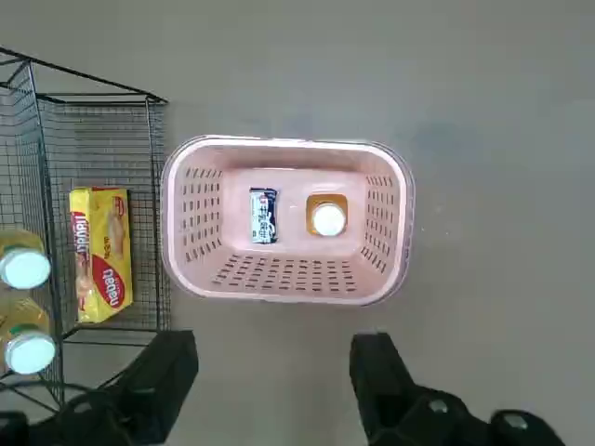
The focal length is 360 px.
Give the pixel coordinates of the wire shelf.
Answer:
(93,139)

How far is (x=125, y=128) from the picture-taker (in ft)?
1.938

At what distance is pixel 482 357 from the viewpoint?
0.618m

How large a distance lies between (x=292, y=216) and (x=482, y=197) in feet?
1.018

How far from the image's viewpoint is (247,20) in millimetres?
560

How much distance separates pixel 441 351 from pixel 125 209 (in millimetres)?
585

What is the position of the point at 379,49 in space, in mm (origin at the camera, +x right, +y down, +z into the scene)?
(124, -277, 558)

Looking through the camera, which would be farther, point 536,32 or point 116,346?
point 116,346

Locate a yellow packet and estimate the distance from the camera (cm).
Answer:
(100, 252), 54.2 cm

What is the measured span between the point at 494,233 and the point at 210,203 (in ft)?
1.508

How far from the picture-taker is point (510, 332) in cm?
61.0

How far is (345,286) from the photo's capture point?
1.573 feet

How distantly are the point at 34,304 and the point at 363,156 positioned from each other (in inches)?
17.65

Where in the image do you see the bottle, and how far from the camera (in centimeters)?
(327, 218), 43.1 centimeters

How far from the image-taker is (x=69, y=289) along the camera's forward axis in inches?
24.53

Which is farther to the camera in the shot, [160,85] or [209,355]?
[209,355]

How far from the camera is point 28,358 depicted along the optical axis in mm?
368

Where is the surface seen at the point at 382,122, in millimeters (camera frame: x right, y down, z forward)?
(131, -167, 572)

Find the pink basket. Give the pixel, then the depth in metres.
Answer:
(279, 145), 0.420 metres

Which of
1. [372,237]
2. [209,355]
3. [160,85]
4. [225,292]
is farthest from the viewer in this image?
[209,355]

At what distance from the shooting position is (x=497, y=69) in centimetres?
55.4
